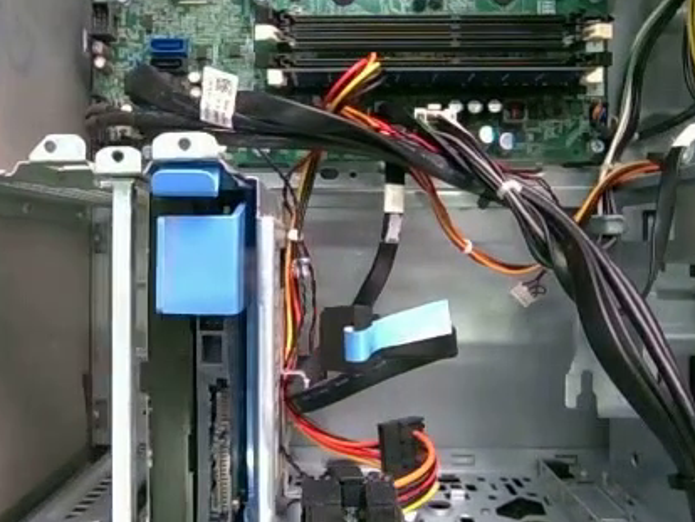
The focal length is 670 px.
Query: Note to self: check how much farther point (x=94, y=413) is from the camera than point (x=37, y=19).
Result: ~68 mm.
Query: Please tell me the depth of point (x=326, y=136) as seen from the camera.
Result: ~247 mm.
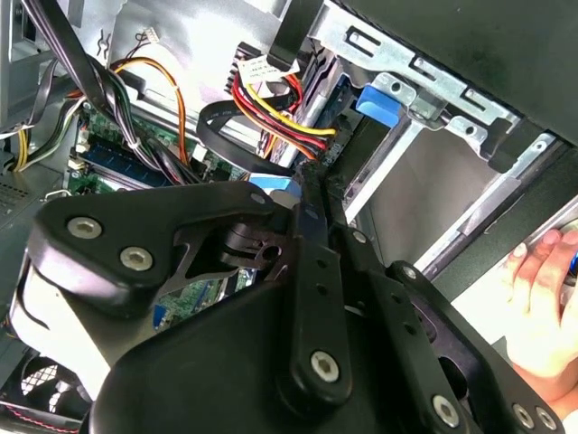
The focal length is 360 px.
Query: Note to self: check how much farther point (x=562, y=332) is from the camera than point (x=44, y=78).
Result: ~144 mm.
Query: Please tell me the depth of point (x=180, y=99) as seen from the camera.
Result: ~272 mm.
